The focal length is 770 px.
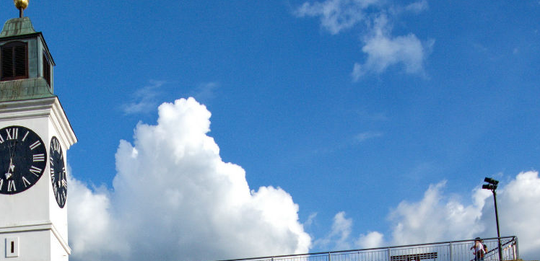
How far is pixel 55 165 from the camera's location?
84.2 ft

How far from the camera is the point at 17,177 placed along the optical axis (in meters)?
24.9

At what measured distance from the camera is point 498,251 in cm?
2348

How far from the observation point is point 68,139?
28064mm

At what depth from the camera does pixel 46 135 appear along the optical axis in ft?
82.8

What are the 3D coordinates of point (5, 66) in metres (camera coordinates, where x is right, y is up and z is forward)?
(-9.15, 2.20, 26.75)

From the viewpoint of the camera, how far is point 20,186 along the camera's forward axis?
24752mm

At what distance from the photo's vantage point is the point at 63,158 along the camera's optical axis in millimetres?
27118

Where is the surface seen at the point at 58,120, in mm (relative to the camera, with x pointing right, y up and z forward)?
(-7237, 327, 26430)

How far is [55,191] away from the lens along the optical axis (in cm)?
2515

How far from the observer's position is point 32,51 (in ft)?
87.4
